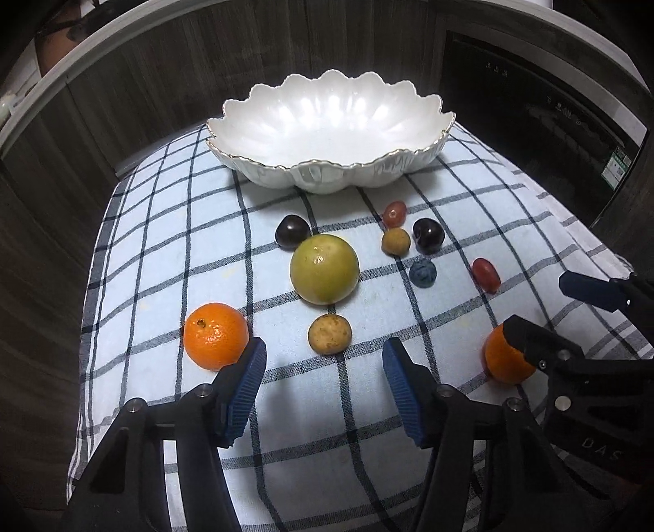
point (408, 130) distance from viewpoint - 0.279 metres
point (330, 129) depth estimate - 0.307 metres
point (408, 130) → point (473, 163) length - 0.096 metres
point (221, 143) distance from lens - 0.230 metres
